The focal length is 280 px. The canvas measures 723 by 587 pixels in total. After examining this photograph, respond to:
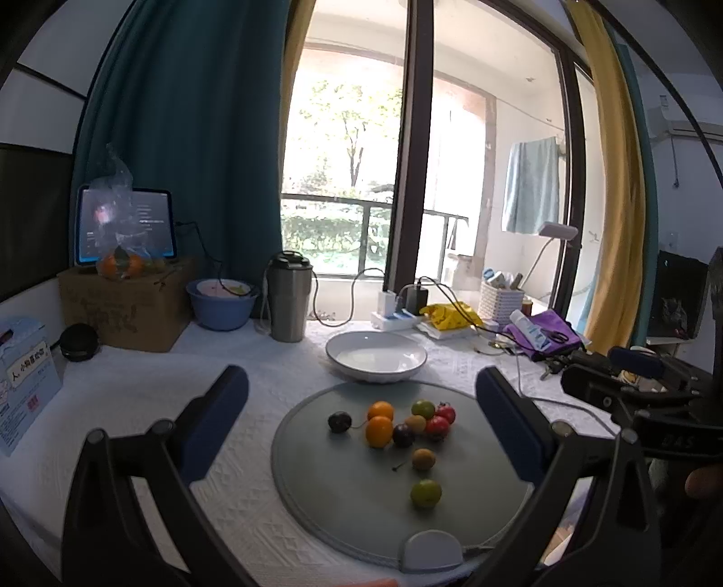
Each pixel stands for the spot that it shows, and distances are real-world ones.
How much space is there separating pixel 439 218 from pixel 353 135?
1.019 metres

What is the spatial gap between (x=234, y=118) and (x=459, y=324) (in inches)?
27.19

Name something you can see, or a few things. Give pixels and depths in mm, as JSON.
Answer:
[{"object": "white bowl", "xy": [376, 357], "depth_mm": 496}, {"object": "grey mat", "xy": [316, 488], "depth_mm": 214}]

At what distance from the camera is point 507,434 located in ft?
0.261

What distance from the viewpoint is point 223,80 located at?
1.421 ft

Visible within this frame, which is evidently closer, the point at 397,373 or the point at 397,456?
the point at 397,456

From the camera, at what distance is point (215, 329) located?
1.668 ft

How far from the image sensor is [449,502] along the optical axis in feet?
0.657

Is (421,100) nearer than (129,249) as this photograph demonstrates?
No

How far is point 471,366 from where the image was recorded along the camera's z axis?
0.485m

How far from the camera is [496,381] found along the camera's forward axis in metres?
0.093

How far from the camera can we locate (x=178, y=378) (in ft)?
1.104

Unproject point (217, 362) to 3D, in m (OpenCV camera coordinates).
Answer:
(-0.235, 0.117, 0.406)

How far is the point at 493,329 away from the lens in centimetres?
61.8

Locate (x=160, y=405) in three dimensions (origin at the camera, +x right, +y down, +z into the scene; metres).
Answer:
(-0.258, 0.148, 0.269)

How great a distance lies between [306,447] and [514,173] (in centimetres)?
205.2

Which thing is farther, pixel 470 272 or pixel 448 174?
pixel 470 272

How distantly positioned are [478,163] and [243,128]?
216.3 centimetres
